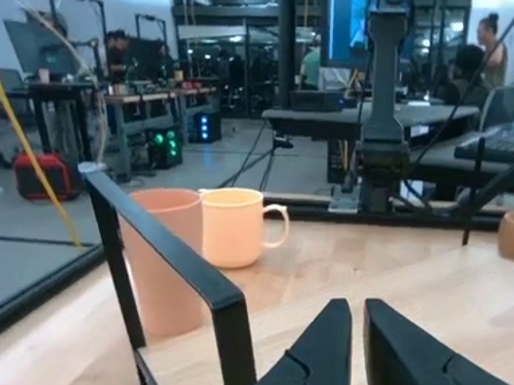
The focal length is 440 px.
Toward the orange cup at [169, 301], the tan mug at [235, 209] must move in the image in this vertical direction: down.
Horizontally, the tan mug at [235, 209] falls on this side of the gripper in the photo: left
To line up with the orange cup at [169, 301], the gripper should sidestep left.
